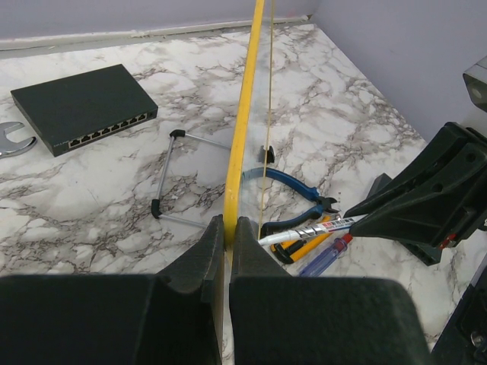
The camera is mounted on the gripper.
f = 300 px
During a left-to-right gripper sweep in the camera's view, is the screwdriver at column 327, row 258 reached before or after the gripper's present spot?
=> After
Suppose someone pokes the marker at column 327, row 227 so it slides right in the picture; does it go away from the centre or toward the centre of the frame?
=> Away from the centre
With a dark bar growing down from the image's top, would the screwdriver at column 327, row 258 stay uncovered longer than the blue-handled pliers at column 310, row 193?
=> Yes
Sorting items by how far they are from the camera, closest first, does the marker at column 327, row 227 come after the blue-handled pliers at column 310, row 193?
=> No
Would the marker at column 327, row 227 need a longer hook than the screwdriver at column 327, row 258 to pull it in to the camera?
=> No
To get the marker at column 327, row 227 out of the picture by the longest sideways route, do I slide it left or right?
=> Left
